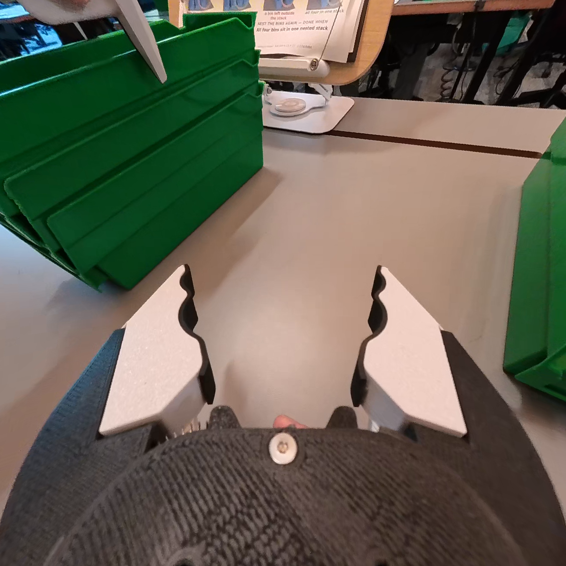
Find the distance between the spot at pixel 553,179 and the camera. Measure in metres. ~0.217m
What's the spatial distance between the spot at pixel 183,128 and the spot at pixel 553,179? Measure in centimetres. ~34.8cm
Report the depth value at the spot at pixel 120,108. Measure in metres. ~0.178m
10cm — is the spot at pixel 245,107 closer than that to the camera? No
